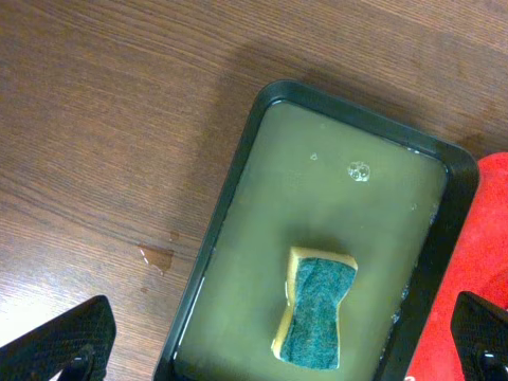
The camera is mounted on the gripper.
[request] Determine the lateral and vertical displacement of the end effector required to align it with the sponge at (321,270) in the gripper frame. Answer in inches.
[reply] It's 1.1 inches right and 4.2 inches down in the gripper's frame.
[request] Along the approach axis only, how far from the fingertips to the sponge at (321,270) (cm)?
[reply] Approx. 14.9 centimetres.
